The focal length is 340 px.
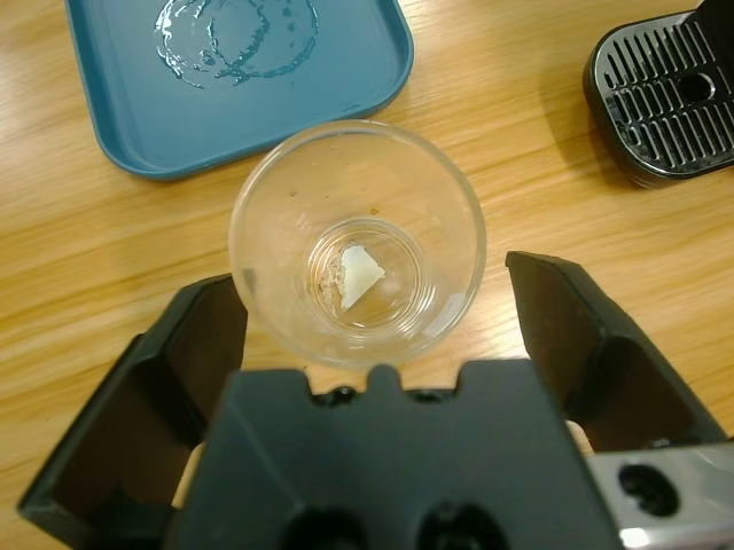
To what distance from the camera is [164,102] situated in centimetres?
18.3

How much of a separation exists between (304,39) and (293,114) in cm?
4.4

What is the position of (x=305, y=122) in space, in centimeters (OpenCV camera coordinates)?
(-3.7, -9.4, 18.3)

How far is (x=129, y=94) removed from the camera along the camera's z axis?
0.601 feet

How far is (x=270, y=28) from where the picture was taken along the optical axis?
0.19 m

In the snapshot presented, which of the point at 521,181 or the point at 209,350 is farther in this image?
the point at 521,181

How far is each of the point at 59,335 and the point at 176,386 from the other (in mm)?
149

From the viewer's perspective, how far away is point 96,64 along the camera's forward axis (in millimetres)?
182

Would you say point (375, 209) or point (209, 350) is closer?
point (209, 350)

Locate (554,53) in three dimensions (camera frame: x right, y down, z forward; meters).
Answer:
(0.102, -0.138, 0.191)

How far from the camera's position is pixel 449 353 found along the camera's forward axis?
0.17 metres

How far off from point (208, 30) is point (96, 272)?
0.476ft

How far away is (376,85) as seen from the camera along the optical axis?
7.28 inches

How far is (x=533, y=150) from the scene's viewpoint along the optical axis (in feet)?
0.61

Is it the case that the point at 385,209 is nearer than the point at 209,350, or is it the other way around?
the point at 209,350

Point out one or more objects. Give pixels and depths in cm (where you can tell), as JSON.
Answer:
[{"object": "clear drinking glass", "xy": [357, 241]}, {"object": "teal tray", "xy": [148, 127], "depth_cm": 18.2}]

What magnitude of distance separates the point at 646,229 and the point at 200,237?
0.24m

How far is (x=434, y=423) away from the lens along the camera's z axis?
4.9 cm
